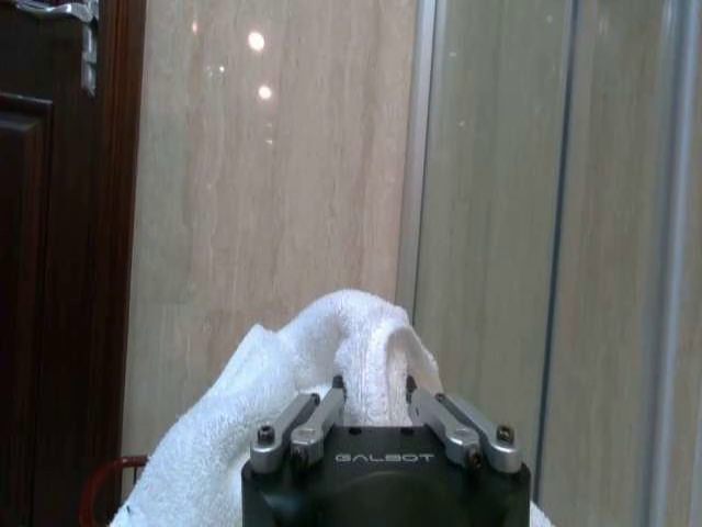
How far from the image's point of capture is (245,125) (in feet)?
2.208

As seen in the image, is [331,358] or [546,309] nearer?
[331,358]

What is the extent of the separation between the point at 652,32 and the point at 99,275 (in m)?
0.790

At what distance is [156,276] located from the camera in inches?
25.38

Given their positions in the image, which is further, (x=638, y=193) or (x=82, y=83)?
(x=82, y=83)

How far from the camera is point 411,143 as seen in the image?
0.726 metres

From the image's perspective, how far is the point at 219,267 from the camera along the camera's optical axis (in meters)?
0.668

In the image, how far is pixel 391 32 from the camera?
731 mm

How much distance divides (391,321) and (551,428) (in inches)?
10.75

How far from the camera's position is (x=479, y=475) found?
12.0 centimetres

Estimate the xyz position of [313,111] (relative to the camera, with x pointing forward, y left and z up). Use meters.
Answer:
(0.700, 0.084, 0.233)

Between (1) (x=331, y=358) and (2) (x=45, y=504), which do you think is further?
(2) (x=45, y=504)

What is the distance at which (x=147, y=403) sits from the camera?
2.118 ft

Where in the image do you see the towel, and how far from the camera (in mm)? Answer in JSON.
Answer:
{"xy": [330, 361], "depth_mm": 205}

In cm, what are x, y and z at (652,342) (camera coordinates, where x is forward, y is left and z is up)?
(30.8, -25.7, -4.7)

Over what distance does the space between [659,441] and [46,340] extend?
3.142 ft

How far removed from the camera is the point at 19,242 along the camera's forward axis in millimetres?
686

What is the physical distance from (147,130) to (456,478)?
70.2 centimetres
